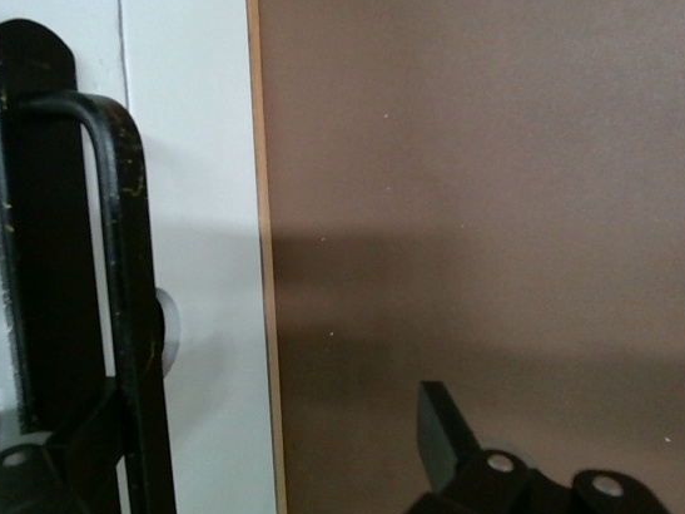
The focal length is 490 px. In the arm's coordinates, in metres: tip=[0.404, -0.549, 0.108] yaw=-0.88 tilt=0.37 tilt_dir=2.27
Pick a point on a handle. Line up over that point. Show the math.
Handle: pixel (117, 295)
Where the gripper would land: (365, 314)
Offset right in the image ≈ -0.026 m
Offset up in the image ≈ 0.047 m
Image right, in the arm's axes = (cos(yaw), sin(yaw)) = (cos(-0.88), sin(-0.88)) = (0.637, -0.771)
Image up, in the arm's axes = (-sin(yaw), cos(yaw)) = (0.771, 0.637)
Move = offset right × image right + offset up × image up = -0.026 × (0.637, -0.771) + 0.047 × (0.771, 0.637) = (0.020, 0.050) m
Target = tip + move = (0.404, -0.549) + (0.020, 0.050) = (0.424, -0.499) m
Distance to move = √(0.020² + 0.050²) = 0.054 m
Lined up already (within 0.02 m)? 0.054 ≥ 0.02, so no
